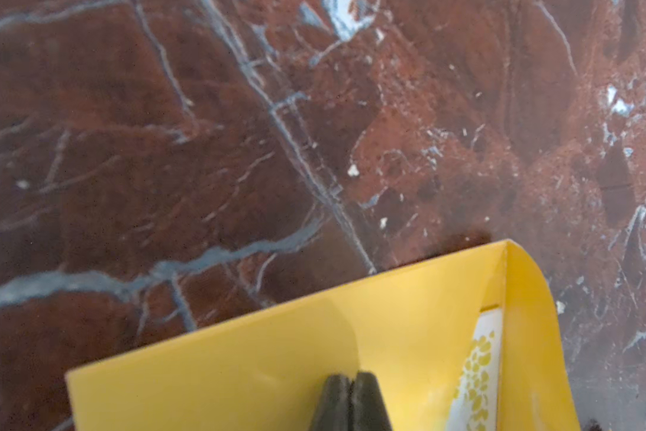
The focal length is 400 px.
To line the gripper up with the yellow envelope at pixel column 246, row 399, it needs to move 0.022 metres to the left.
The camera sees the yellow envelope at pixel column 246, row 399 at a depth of 0.085 metres.
